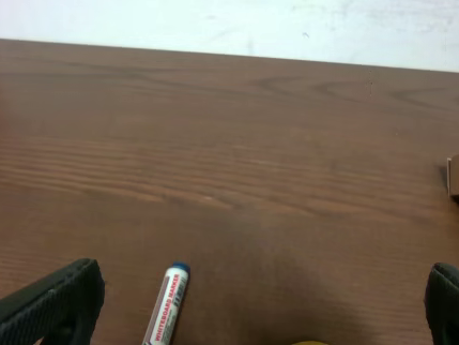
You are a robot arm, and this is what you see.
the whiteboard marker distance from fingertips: 15.9 cm
